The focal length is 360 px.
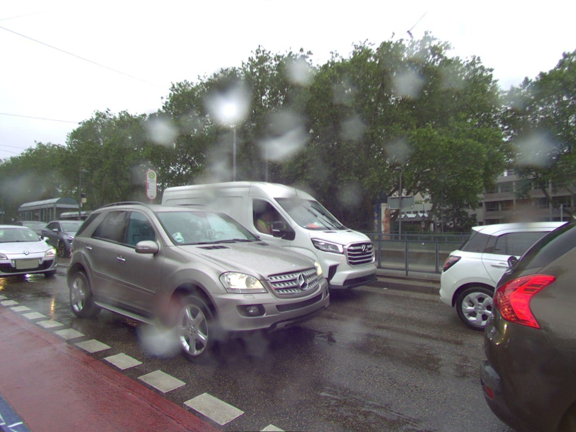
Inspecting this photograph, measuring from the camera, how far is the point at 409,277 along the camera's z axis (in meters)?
8.68

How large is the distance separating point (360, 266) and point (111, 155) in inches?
2050

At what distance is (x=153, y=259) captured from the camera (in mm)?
4238

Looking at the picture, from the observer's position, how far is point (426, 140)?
31970 mm

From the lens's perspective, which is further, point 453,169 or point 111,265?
point 453,169

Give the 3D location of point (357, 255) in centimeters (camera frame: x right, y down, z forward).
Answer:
(128, 71, 673)

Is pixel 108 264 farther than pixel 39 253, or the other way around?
pixel 39 253

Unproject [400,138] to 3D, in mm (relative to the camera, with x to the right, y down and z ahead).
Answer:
(10021, -6771, 32649)

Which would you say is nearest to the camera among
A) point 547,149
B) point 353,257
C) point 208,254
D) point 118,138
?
point 208,254

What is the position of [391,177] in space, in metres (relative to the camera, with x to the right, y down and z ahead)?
(9.35, -3.39, 33.18)

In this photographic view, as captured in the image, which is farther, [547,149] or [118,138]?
[118,138]

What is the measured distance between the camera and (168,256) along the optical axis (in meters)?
4.09

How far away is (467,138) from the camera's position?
102ft

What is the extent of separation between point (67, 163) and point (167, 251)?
2575 inches

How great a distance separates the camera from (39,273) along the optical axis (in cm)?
912

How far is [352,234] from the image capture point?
280 inches

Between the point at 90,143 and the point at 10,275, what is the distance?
6509cm

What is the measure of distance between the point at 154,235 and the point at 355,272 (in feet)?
12.3

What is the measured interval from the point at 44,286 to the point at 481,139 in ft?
111

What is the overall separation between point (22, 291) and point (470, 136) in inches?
1292

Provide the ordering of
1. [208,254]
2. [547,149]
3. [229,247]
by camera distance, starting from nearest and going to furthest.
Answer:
[208,254] → [229,247] → [547,149]

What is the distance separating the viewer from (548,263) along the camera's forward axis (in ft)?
6.95

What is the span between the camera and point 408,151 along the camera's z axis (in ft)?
104
